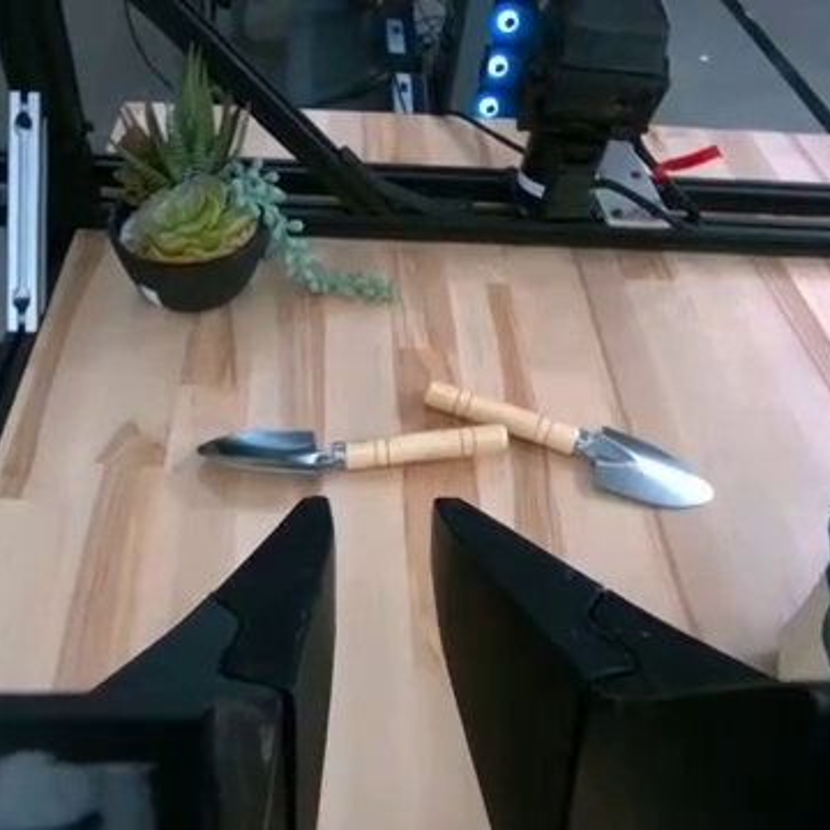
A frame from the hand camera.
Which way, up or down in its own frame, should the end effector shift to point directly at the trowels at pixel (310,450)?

To aim directly at the trowels at pixel (310,450), the end effector must shift, in its own frame, down.

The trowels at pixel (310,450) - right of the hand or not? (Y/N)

N

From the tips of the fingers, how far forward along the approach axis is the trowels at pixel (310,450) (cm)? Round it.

Moving straight along its axis, the tool tip reaches the level of the trowels at pixel (310,450) after 29 cm.

